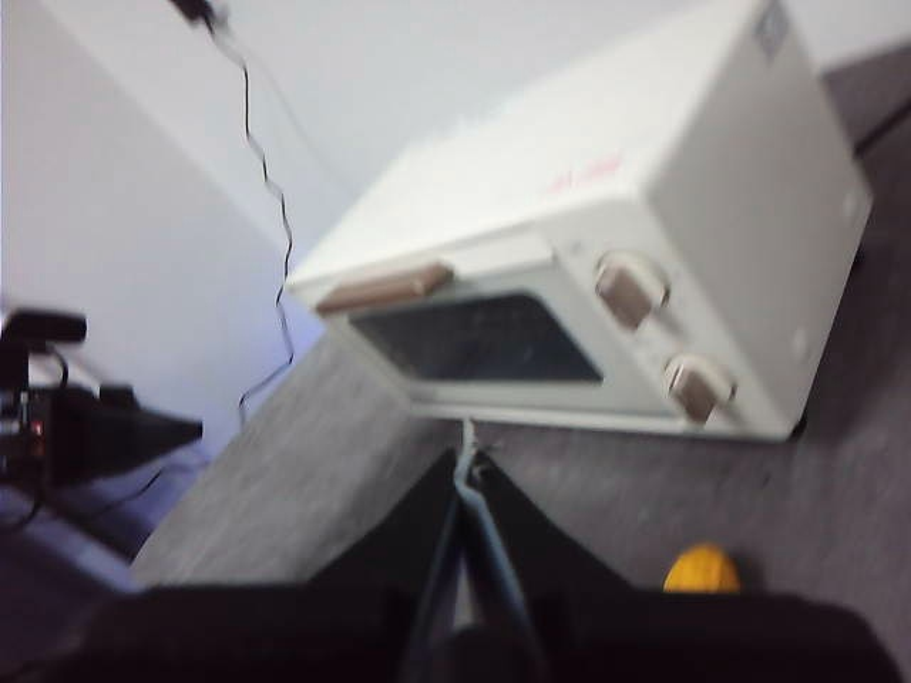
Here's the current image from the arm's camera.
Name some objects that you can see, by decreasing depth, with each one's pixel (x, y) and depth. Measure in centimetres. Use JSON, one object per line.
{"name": "yellow object", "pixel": [706, 568], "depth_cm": 32.2}
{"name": "white toaster oven", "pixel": [661, 231], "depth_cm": 27.5}

